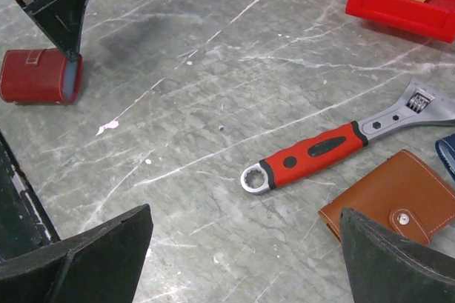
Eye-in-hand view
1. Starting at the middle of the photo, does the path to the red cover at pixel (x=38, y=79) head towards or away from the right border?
away from
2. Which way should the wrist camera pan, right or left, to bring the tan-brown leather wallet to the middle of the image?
right
